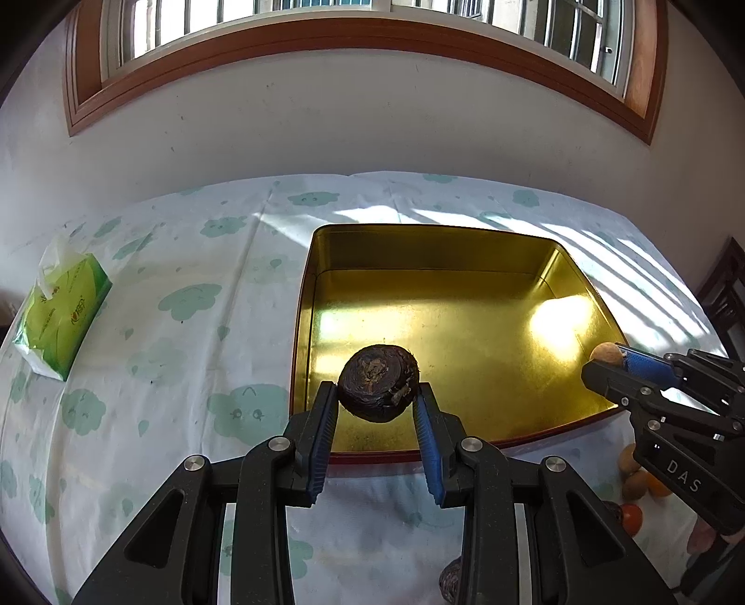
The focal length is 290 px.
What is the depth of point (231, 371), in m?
0.185
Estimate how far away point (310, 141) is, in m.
0.471
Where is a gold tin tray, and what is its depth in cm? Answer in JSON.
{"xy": [419, 252], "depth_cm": 24.5}
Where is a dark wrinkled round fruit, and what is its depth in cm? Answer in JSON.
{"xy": [378, 383], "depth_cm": 11.1}
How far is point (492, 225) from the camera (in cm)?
33.9
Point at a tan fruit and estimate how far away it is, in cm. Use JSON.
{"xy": [606, 356], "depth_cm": 12.9}
